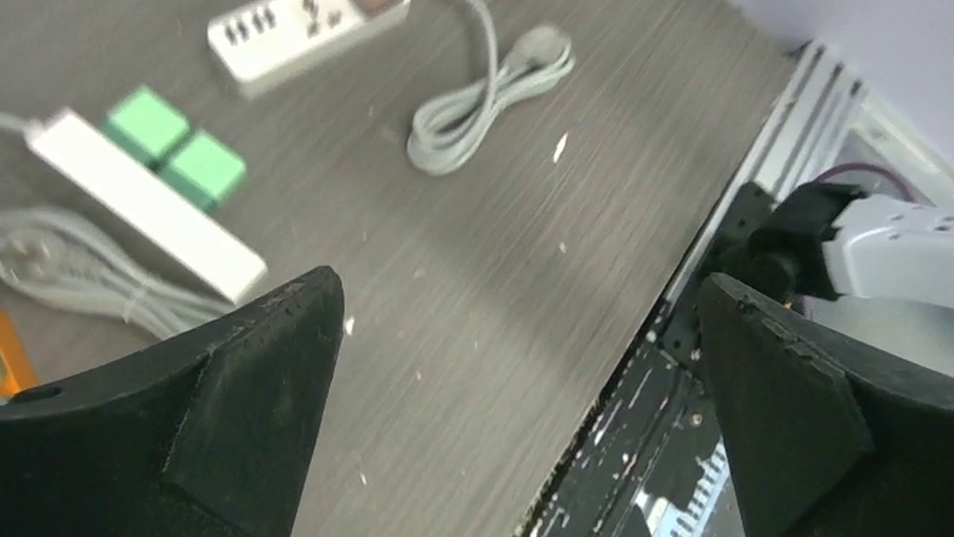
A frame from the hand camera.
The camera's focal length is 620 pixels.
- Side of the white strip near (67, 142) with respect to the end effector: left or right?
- That's left.
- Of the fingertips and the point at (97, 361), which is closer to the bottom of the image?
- The point at (97, 361) is nearer the bottom of the image than the fingertips.
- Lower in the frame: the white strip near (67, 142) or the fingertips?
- In the frame, the fingertips appear lower than the white strip near (67, 142).
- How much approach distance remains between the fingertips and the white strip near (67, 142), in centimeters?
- 18.9 cm ahead.
